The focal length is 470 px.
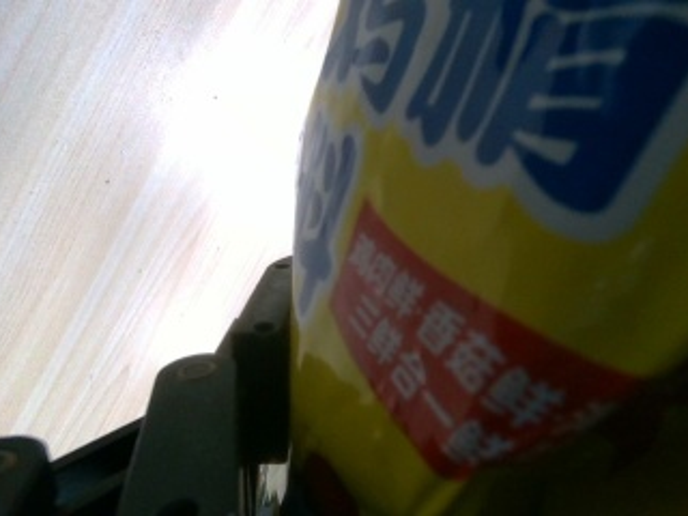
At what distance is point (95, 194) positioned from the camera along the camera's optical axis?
0.560ft

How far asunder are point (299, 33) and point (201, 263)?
100 millimetres

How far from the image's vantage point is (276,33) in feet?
0.58

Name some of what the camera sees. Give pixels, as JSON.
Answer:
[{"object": "yellow snack bag", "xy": [581, 246]}]

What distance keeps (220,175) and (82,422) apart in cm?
11.8

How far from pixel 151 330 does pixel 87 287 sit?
30 millimetres

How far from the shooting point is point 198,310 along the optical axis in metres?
0.20

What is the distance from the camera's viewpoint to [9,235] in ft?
0.54

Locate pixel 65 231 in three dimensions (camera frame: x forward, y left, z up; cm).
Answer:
(17.2, 10.0, 1.0)

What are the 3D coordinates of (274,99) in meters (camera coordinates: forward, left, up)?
(0.185, 0.027, 0.062)

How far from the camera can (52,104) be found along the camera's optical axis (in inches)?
6.08

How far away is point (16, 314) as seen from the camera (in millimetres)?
176

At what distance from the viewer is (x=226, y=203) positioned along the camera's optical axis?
0.19 metres

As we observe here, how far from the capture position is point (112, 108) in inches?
6.35
